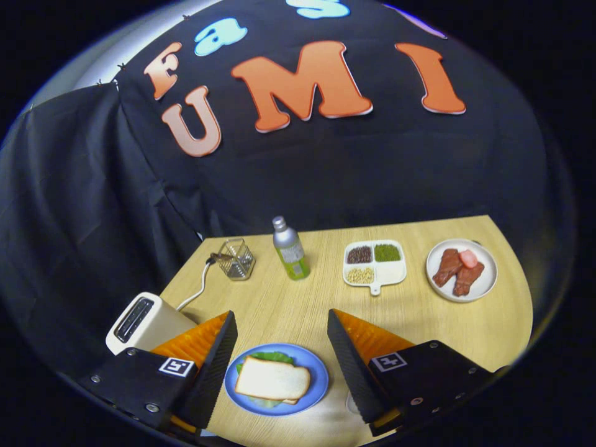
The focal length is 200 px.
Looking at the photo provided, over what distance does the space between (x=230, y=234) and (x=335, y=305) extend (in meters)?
0.780

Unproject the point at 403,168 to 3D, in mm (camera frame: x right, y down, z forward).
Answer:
(316, -188, 530)

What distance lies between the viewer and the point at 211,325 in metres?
0.106

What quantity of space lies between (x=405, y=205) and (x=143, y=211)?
124.5 centimetres

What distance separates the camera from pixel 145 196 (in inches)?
35.22

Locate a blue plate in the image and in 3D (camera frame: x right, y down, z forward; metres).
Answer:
(315, 373), at (0.041, 0.315, 0.276)

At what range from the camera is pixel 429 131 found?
0.426 m

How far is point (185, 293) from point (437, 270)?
0.775 m

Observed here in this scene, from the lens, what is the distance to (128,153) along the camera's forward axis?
77.2 cm

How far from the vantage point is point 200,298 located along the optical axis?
554mm

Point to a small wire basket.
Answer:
[236, 259]

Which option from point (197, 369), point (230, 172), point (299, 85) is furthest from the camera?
point (230, 172)

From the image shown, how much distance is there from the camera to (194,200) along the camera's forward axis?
99.5cm

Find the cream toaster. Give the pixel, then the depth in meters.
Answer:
(146, 321), 0.287 meters

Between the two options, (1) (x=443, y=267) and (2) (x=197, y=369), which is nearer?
(2) (x=197, y=369)

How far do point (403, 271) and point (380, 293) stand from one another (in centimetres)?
9.0

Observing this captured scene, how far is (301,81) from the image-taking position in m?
0.448

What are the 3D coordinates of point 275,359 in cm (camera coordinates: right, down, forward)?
(-3.8, 30.6, 31.5)

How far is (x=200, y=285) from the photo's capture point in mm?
612

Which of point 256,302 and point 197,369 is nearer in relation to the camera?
point 197,369

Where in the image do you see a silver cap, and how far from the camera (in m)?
(279, 222), 0.464 m
